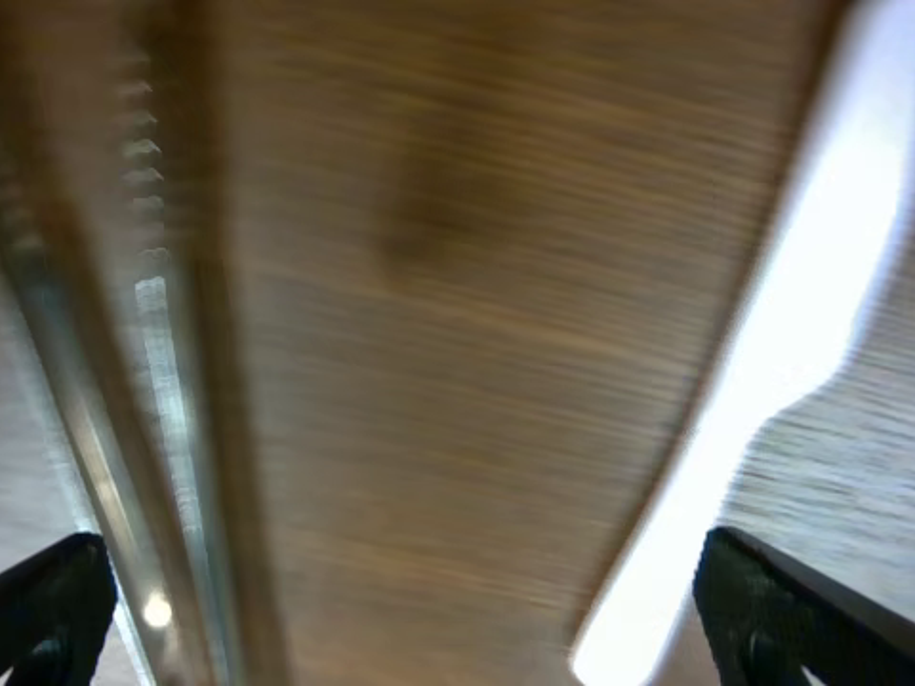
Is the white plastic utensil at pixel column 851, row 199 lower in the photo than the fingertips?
No.

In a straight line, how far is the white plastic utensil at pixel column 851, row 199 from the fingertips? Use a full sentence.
The Euclidean distance from the gripper fingertips to the white plastic utensil at pixel column 851, row 199 is 4.1 inches.

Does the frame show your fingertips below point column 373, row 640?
No.

